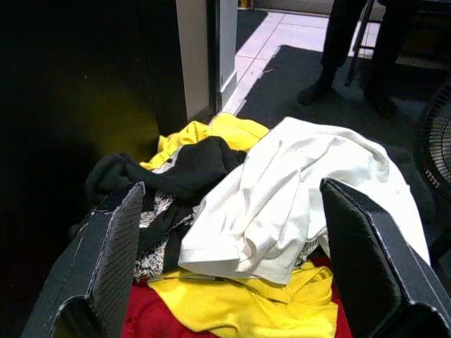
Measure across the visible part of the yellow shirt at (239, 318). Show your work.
Actual span ~ 14.7 cm
Endpoints: (181, 322), (336, 312)
Span in pixels = sqrt((336 - 181)**2 + (322 - 312)**2) = 155 px
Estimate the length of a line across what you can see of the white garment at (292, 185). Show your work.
Actual span ~ 12.8 cm
Endpoints: (283, 119), (302, 251)
Span in pixels = sqrt((302 - 283)**2 + (251 - 119)**2) = 133 px
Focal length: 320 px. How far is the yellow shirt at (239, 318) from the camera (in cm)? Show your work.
Depth = focal length * actual span / span in pixels = 320 * 14.7 / 155 = 30.3 cm
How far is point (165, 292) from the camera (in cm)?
30.2
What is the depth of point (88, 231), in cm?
8.1
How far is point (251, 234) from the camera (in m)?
0.261
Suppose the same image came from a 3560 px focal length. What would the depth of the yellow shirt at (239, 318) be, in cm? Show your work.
Depth = focal length * actual span / span in pixels = 3560 * 14.7 / 155 = 337.6 cm
